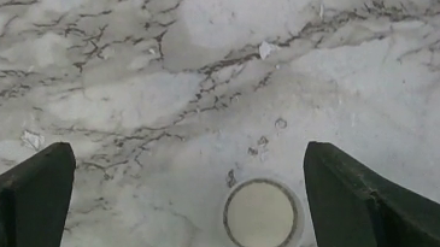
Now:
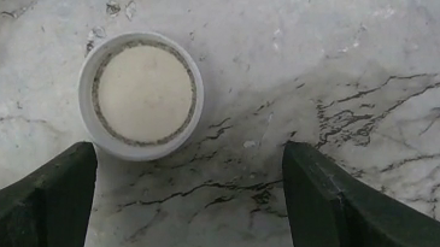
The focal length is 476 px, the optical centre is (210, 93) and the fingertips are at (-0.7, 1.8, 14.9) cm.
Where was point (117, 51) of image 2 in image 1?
[248, 183]
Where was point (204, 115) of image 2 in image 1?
[298, 239]
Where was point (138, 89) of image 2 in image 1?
[256, 212]
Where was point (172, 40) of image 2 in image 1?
[288, 184]
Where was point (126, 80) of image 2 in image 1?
[249, 204]
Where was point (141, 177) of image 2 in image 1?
out of view
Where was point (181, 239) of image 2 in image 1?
out of view
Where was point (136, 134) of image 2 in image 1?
[248, 243]
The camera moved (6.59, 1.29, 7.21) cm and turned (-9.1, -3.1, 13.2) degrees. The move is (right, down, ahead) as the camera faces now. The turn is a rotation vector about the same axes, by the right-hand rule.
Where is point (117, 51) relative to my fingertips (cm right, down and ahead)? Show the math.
Same point in image 1: (248, 183)
Lens distortion: small
Without the rotation = (248, 183) rotated by (9.1, 3.1, -13.2) degrees = (284, 93)
Shift in x = 284 - 117 = 167 px
Pixels from centre = 284 - 210 = 74 px
Depth = (focal length * move right - pixels from centre * move ahead) / shift = (476 * 6.59 - 74 * 7.21) / 167 = (3136.84 - 533.54) / 167 = 2603.3 / 167 = 15.6 cm
Right of the camera = (x - centre x) * depth / focal length = (117 - 210) * 15.6 / 476 = -3.0 cm
Down from the camera = (y - centre y) * depth / focal length = (51 - 93) * 15.6 / 476 = -1.4 cm
From the fingertips = (right, down, depth) - fingertips = (-3.0, -1.4, 15.6) - (-0.7, 1.8, 14.9) = (-2.3, -3.2, 0.7) cm
Would closing now pinch that exact spot? no
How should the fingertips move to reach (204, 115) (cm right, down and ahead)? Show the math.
Same point in image 1: (298, 239)
Lens distortion: small
Without the rotation = (298, 239) rotated by (9.1, 3.1, -13.2) degrees = (344, 135)
Shift in x = 344 - 204 = 140 px
Pixels from centre = 344 - 210 = 134 px
Depth = (focal length * move right - pixels from centre * move ahead) / shift = (476 * 6.59 - 134 * 7.21) / 140 = (3136.84 - 966.14) / 140 = 2170.7 / 140 = 15.5 cm
Right of the camera = (x - centre x) * depth / focal length = (204 - 210) * 15.5 / 476 = -0.2 cm
Down from the camera = (y - centre y) * depth / focal length = (115 - 93) * 15.5 / 476 = 0.7 cm
From the fingertips = (right, down, depth) - fingertips = (-0.2, 0.7, 15.5) - (-0.7, 1.8, 14.9) = (0.5, -1.1, 0.6) cm
Would closing now pinch that exact spot? maybe
